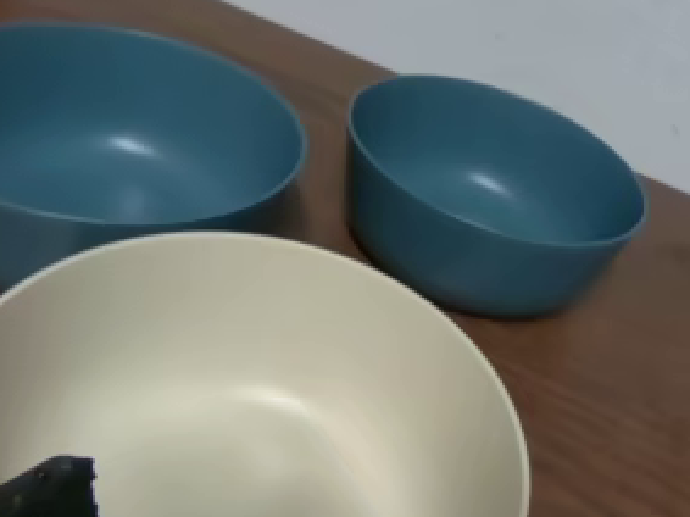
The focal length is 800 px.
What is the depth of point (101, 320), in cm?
26.9
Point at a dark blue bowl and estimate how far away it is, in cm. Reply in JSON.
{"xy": [496, 201], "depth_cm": 50.1}
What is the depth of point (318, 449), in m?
0.296
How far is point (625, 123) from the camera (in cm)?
61.5
